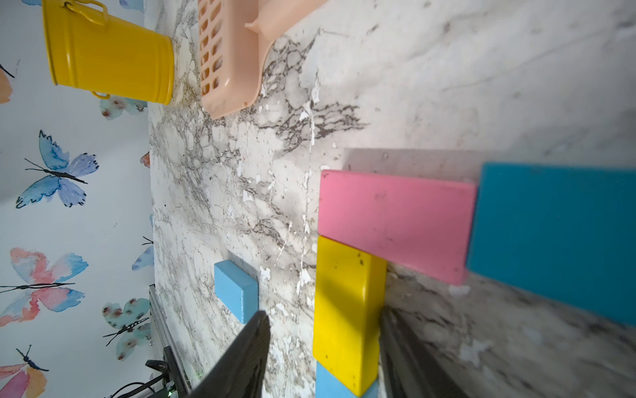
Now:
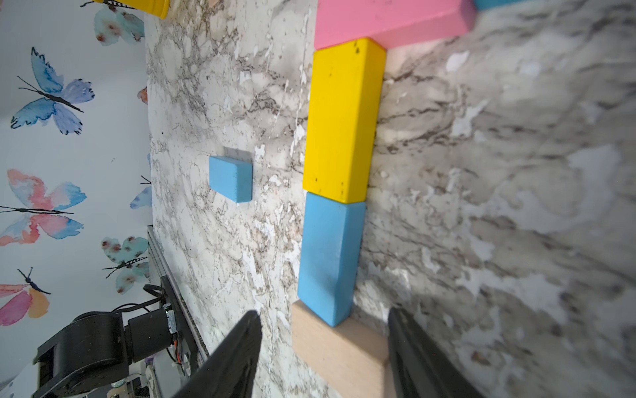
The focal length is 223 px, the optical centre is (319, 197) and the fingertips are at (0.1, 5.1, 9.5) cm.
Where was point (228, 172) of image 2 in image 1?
[234, 291]
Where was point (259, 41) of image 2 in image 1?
[262, 173]
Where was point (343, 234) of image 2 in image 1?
out of view
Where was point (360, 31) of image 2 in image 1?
[363, 246]
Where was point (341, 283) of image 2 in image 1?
out of view
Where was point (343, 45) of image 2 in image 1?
[347, 247]
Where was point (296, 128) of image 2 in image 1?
[302, 270]
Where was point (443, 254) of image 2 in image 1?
out of view
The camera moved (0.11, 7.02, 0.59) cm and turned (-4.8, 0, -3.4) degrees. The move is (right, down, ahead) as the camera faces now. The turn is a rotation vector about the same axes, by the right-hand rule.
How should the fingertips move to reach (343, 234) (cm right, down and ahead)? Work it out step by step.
In image 1: out of view, so can't triangulate
Depth by eye ≈ 9.9 cm
Right of the camera = (x - centre x) * depth / focal length = (343 - 319) * 9.9 / 223 = 1.1 cm
Down from the camera = (y - centre y) * depth / focal length = (234 - 197) * 9.9 / 223 = 1.6 cm
From the fingertips = (right, down, depth) - fingertips = (1.1, 1.6, 9.9) - (0.1, 5.1, 9.5) = (1.0, -3.5, 0.4) cm
Would closing now pinch that exact spot? no
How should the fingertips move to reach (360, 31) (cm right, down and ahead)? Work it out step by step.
In image 1: (363, 246)
Lens distortion: small
Without the rotation = (363, 246) rotated by (4.8, 0, 3.4) degrees = (360, 229)
Disparity in y = 229 - 31 = 198 px
Pixels from centre = 229 - 197 = 32 px
Depth = (focal length * move down - pixels from centre * move ahead) / disparity = (223 * 7.02 - 32 * 0.59) / 198 = (1565.46 - 18.88) / 198 = 1546.58 / 198 = 7.8 cm
Right of the camera ≈ 1.4 cm
Down from the camera ≈ -5.4 cm
From the fingertips = (right, down, depth) - fingertips = (1.4, -5.4, 7.8) - (0.1, 5.1, 9.5) = (1.3, -10.5, -1.7) cm
Would closing now pinch that exact spot? no
